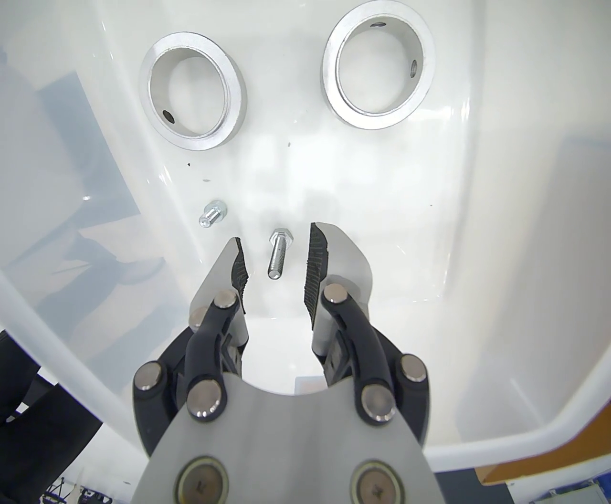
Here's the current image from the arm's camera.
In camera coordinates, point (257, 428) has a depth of 5.2 centimeters.
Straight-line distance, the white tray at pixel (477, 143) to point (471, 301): 12.1 centimeters.
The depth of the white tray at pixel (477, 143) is 12.0 centimeters.
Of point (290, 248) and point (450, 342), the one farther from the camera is point (450, 342).
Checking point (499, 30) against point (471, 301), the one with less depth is point (499, 30).
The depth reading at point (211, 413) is 5.3 centimeters.
